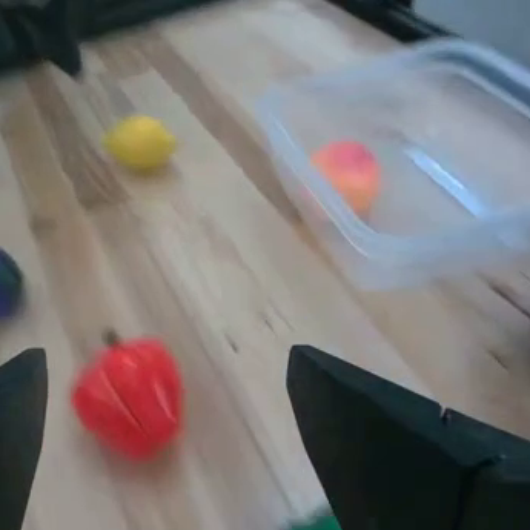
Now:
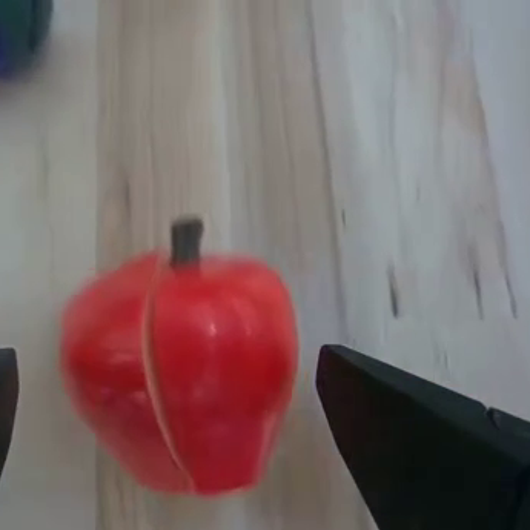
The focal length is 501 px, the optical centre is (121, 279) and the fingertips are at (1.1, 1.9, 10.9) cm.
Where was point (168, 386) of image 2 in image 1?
[120, 392]
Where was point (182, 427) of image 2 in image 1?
[134, 409]
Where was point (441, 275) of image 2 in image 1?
[250, 326]
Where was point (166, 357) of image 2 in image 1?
[115, 380]
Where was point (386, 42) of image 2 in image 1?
[183, 242]
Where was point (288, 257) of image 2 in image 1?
[172, 342]
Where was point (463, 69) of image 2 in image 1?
[222, 240]
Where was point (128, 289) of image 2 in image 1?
[92, 368]
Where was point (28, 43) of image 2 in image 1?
[15, 300]
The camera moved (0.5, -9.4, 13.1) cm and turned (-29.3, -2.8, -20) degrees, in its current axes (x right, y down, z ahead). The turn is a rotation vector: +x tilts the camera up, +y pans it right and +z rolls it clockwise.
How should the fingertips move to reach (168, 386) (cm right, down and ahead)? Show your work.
In image 1: (120, 392)
Lens distortion: small
Corrected for the turn = (120, 392) rotated by (29.3, 2.8, 20) degrees = (151, 132)
Shift in y = 132 - 386 = -254 px
Pixels from centre = 132 - 279 = -147 px
Depth = (focal length * move down - pixels from centre * move ahead) / shift = (501 * (-9.4) - (-147) * 13.1) / (-254) = (-4709.4 - (-1925.7)) / (-254) = -2783.7 / (-254) = 11.0 cm
Right of the camera = (x - centre x) * depth / focal length = (168 - 121) * 11.0 / 501 = 1.0 cm
Down from the camera = (y - centre y) * depth / focal length = (386 - 279) * 11.0 / 501 = 2.3 cm
Offset = (right, down, depth) - fingertips = (1.0, 2.3, 11.0) - (1.1, 1.9, 10.9) = (-0.1, 0.4, 0.1) cm
Would the fingertips close on that exact spot? yes
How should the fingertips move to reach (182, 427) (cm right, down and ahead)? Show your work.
In image 1: (134, 409)
Lens distortion: small
Corrected for the turn = (134, 409) rotated by (29.3, 2.8, 20) degrees = (159, 153)
Shift in y = 153 - 427 = -274 px
Pixels from centre = 153 - 279 = -126 px
Depth = (focal length * move down - pixels from centre * move ahead) / shift = (501 * (-9.4) - (-126) * 13.1) / (-274) = (-4709.4 - (-1650.6)) / (-274) = -3058.8 / (-274) = 11.2 cm
Right of the camera = (x - centre x) * depth / focal length = (182 - 121) * 11.2 / 501 = 1.4 cm
Down from the camera = (y - centre y) * depth / focal length = (427 - 279) * 11.2 / 501 = 3.3 cm
Offset = (right, down, depth) - fingertips = (1.4, 3.3, 11.2) - (1.1, 1.9, 10.9) = (0.3, 1.4, 0.3) cm
Would the fingertips close on that exact spot? maybe
